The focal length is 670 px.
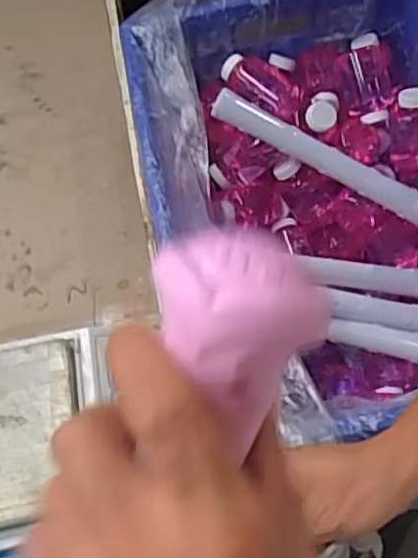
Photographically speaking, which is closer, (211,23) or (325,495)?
(325,495)

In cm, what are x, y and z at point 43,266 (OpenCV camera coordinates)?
(-17.5, -1.4, 71.9)

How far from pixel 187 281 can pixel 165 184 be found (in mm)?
461

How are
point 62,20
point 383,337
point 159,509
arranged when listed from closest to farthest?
point 159,509, point 383,337, point 62,20

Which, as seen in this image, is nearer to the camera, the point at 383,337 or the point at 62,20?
the point at 383,337

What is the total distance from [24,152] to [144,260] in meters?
0.212

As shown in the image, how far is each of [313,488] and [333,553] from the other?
0.041 meters

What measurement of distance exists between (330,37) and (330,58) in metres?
0.029

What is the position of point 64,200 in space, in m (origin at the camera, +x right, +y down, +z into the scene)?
(-0.160, -0.087, 0.750)

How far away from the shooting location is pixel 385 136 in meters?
0.786

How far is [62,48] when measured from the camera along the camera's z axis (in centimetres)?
89.3

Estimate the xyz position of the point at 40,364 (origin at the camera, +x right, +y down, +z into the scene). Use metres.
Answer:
(-0.144, 0.073, 0.584)

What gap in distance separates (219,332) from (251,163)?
63.8 centimetres

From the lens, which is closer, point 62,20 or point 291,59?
point 291,59

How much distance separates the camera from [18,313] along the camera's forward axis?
0.704m

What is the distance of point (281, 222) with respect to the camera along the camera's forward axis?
32.91 inches

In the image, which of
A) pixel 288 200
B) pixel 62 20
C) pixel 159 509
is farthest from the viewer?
pixel 62 20

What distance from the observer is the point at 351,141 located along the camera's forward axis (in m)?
0.761

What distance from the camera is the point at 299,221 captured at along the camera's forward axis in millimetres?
821

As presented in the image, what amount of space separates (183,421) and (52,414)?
0.416 m

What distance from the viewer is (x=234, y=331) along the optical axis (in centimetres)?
17.4

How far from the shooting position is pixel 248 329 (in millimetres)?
175

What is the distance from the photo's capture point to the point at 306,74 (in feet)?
2.733
